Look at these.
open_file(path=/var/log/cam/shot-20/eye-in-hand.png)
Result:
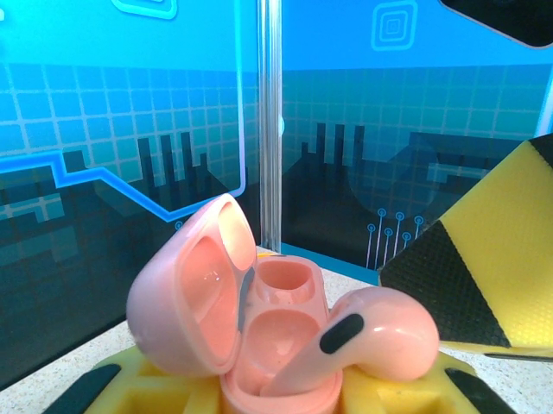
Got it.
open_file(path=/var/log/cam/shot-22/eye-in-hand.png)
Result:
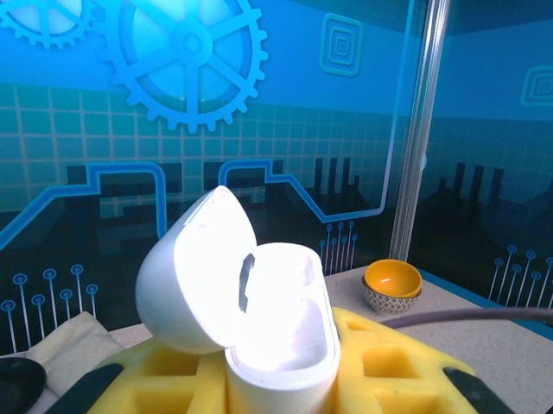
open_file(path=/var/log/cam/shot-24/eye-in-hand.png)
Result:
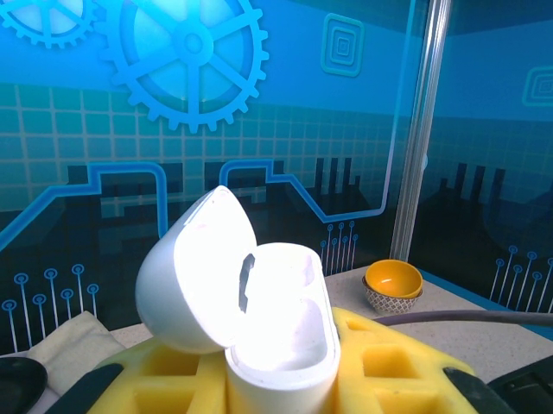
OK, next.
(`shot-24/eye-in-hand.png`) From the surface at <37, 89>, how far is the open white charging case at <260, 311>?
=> About 21.0 inches apart.
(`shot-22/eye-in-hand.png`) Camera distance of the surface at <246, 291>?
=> 3.1 inches from the camera.
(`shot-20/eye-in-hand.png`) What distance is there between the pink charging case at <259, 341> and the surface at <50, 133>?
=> I'd say 18.8 inches.
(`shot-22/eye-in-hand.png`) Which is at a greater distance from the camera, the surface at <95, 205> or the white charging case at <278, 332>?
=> The surface at <95, 205> lies farther out.
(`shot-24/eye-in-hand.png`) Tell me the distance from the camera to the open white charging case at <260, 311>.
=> About 2.9 inches.
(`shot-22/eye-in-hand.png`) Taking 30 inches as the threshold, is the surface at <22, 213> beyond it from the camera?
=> no
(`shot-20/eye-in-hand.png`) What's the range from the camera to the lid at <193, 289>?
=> Its depth is about 2.7 inches.
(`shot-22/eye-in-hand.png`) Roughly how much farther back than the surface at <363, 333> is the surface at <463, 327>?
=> It's 23.0 inches deeper.
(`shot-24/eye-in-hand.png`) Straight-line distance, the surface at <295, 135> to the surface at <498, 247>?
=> Around 20.9 inches.
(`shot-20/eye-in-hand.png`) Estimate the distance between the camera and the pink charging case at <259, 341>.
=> 3.1 inches.
